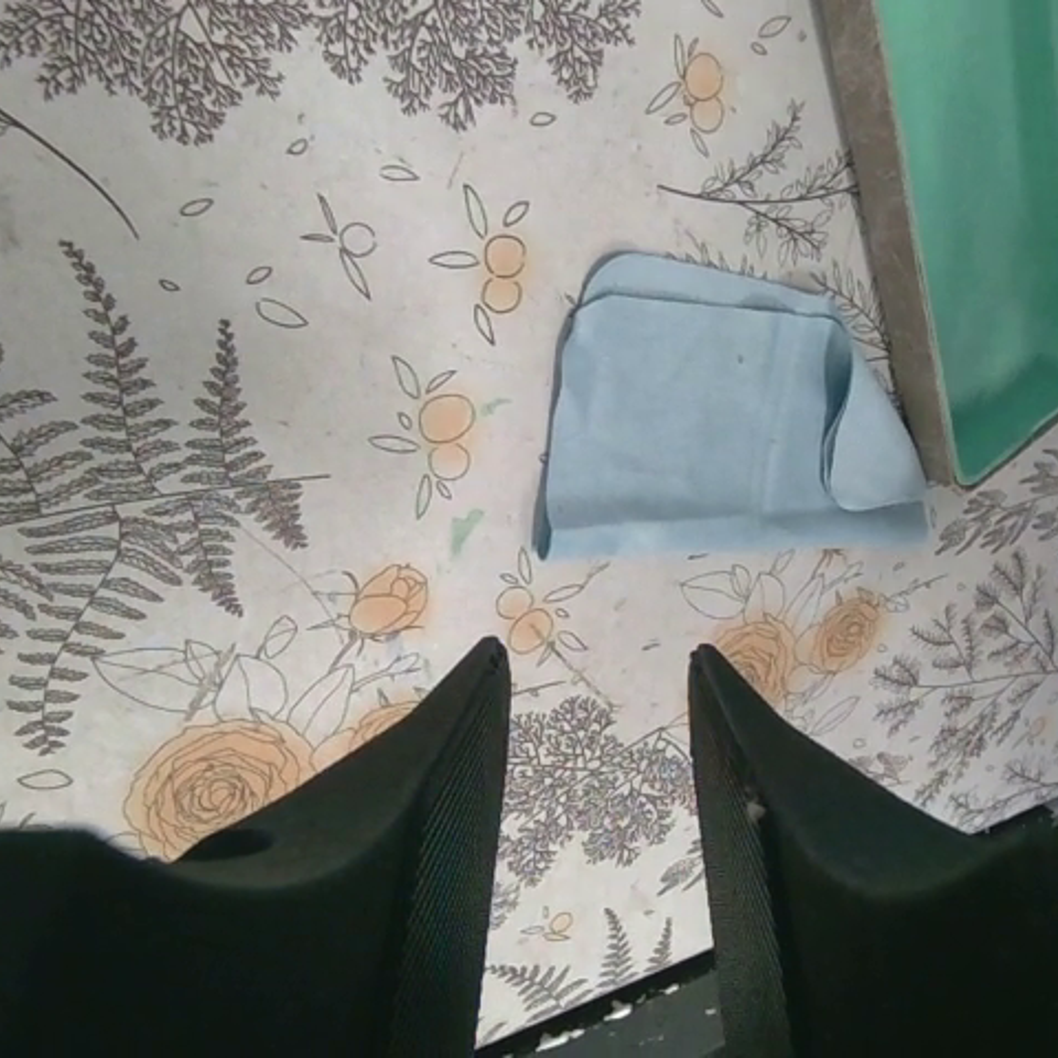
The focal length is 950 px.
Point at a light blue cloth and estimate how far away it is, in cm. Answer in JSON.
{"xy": [730, 439], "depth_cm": 25.0}
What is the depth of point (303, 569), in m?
0.203
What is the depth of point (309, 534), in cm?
20.1
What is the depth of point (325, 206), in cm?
17.9
